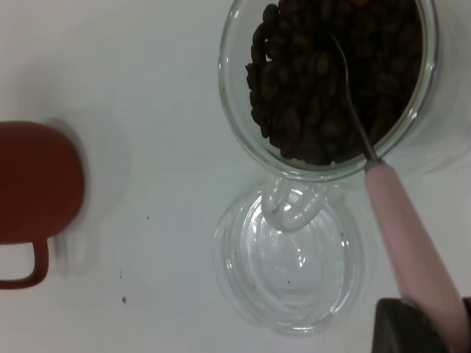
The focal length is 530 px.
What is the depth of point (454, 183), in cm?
23.8
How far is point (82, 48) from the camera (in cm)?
39.6
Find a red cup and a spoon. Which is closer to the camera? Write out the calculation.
Red cup: pixel (17, 182), depth: about 35.9 cm
Spoon: pixel (423, 279), depth: about 12.3 cm
Compare the depths: 12.3 < 35.9
Closer to the camera: spoon
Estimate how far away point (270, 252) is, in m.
0.302
